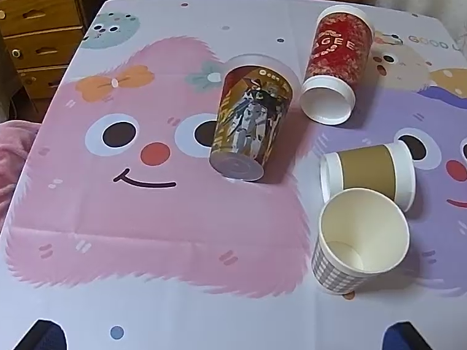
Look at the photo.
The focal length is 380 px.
If the arm must stay on the far side of the brown cup at x=369, y=174 from the robot-print cup at x=252, y=122, which side of the brown cup at x=369, y=174 should it be on, right or left? right
Put a dot at the midpoint of the robot-print cup at x=252, y=122 and the checked cup at x=359, y=244: is the robot-print cup at x=252, y=122 to the dot's left or right? left
Pulling the tall red cup at x=335, y=64 to centre it in the picture: is the trailing edge its left or right side? right
After spinning the image half a turn, is the tall red cup at x=335, y=64 on the right-hand side? no
